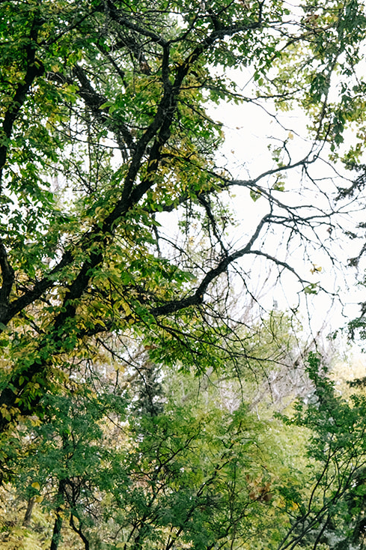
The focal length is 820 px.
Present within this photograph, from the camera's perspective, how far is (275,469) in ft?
39.5

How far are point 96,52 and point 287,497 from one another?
6852 mm

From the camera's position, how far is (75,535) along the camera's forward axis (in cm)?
1412

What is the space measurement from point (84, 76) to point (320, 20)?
12.0 feet

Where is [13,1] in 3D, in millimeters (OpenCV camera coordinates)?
(-2238, -3560, 11603)

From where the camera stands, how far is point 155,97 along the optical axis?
1166cm

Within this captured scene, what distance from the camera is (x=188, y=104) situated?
11514 mm

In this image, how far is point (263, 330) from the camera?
14.3 meters

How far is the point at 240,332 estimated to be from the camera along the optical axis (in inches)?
658

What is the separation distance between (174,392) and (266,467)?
5.54 m

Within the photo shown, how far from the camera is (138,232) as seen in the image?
12.0 metres

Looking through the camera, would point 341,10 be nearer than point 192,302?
Yes

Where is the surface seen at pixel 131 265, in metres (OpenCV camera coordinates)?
(-0.73, -0.11, 11.79)

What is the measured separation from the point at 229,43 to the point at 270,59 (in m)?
0.58

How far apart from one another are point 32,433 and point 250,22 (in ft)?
20.2

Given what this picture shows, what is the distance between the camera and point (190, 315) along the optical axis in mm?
12219

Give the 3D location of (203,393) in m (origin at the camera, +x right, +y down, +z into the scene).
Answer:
(0.46, 2.71, 18.63)

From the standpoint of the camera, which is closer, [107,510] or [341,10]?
[341,10]

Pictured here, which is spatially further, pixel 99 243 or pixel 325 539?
pixel 325 539

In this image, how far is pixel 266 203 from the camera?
12.1 m

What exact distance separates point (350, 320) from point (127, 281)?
329cm
